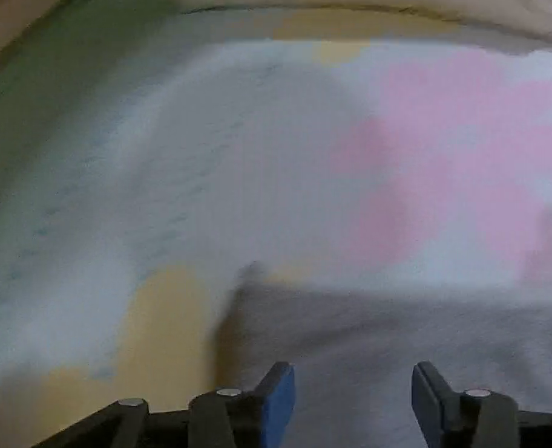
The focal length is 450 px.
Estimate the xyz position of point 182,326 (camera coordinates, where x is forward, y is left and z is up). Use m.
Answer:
(0.303, 0.064, -0.067)

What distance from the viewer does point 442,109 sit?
41.8cm

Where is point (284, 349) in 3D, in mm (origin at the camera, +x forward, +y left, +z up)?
(275, -4, -76)

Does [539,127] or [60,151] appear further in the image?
[60,151]

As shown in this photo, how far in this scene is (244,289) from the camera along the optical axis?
313 mm

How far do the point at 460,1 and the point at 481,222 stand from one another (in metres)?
0.369

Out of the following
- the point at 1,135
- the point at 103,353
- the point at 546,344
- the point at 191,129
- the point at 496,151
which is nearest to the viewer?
the point at 546,344

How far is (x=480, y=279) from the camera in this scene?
285mm

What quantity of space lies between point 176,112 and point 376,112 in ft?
0.690

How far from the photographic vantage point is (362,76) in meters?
0.476

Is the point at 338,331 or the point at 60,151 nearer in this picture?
the point at 338,331

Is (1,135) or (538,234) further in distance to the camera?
(1,135)

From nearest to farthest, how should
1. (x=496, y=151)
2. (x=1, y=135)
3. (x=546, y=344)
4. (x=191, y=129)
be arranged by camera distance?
(x=546, y=344) < (x=496, y=151) < (x=191, y=129) < (x=1, y=135)

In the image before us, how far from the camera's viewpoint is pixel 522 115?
1.311 ft

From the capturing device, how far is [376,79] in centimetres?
46.8

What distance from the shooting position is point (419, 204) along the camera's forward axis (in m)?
0.341

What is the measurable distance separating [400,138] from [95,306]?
11.41 inches

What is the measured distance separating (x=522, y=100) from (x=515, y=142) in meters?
0.076

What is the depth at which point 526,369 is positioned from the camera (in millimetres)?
235

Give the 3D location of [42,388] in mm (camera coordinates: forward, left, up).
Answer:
(290, 174, -109)

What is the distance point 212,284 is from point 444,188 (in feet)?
0.634

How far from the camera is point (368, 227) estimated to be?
13.13 inches

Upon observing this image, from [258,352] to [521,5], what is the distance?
529 millimetres
